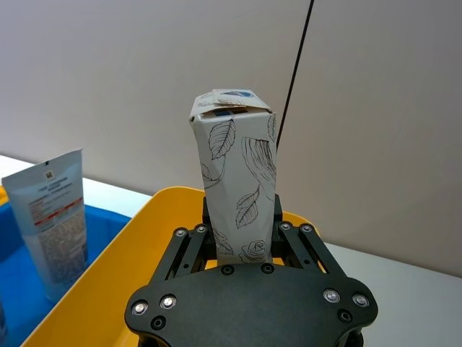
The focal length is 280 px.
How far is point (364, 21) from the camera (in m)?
0.346
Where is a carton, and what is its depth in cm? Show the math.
Position in the image: (235, 181)
Opposite edges: (203, 178), (276, 173)
Size in pixels = √((276 − 203)² + (178 − 173)²) = 73 px
Real size ≈ 3.1 cm
Depth = focal length × real size ÷ size in pixels = 280 × 3.1 ÷ 73 = 11.9 cm
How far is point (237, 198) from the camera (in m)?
0.123
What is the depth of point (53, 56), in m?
0.440
